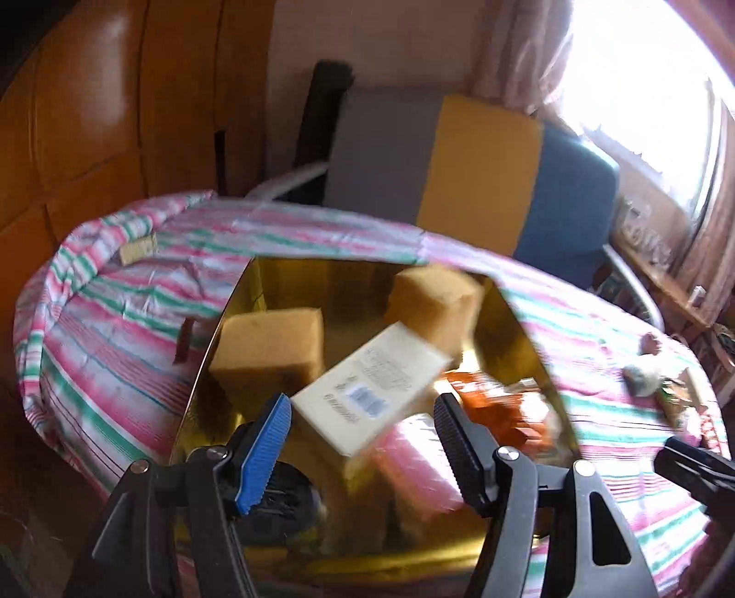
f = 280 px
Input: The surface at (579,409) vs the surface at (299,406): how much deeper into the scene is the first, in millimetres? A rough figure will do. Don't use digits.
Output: eighty millimetres
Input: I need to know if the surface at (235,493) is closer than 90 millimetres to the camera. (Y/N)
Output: Y
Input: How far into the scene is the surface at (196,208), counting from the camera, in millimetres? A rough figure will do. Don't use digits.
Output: five hundred twenty-eight millimetres
